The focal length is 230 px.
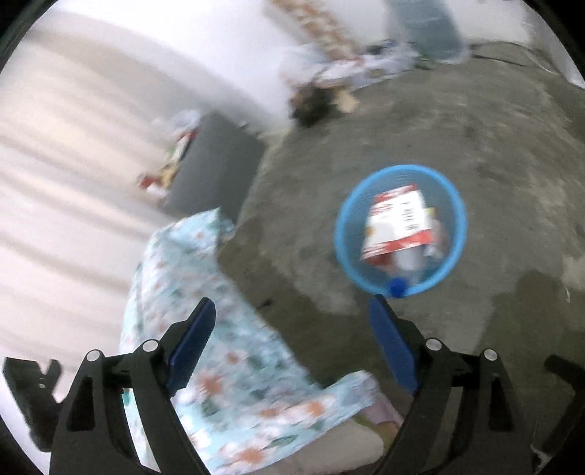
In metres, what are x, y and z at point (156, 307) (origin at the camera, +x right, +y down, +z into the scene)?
(-0.224, 0.111, 0.320)

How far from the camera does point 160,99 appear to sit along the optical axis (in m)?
1.001

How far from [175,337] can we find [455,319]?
560 millimetres

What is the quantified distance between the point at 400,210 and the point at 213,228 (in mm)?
500

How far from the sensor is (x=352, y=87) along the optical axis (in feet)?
2.779

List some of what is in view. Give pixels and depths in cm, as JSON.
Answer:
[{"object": "bin", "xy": [400, 228], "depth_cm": 36.4}, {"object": "grey cabinet", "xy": [216, 164], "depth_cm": 105.4}]

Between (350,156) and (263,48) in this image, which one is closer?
(350,156)

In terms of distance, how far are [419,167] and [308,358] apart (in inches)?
24.12

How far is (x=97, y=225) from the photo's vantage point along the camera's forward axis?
0.897 m

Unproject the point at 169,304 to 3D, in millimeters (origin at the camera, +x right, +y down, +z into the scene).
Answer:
(-200, 104, 326)

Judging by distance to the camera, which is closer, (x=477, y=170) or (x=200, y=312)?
(x=200, y=312)

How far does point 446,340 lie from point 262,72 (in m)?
1.360

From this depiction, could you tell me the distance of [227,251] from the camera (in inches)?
46.33

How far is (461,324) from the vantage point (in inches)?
15.11

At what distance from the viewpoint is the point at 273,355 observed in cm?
35.0

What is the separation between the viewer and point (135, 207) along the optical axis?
1041mm

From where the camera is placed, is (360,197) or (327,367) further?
(327,367)

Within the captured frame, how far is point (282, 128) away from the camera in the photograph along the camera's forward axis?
3.824 feet
